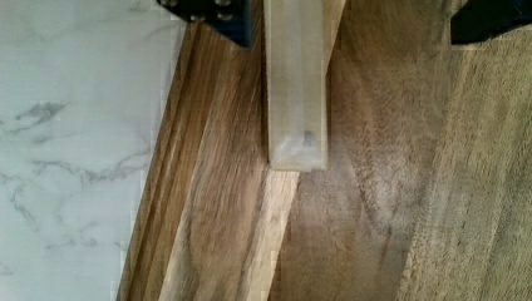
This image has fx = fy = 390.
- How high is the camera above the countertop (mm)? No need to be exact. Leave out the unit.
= 241
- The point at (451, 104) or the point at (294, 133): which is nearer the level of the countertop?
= point at (451, 104)
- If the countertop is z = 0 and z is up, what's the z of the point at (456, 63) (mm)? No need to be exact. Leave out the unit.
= 0
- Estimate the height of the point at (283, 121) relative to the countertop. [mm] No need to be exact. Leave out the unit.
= 37
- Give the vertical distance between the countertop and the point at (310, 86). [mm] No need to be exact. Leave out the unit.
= 39
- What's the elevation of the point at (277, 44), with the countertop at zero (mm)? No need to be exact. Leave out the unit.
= 42
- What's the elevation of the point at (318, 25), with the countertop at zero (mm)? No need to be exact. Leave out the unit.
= 42
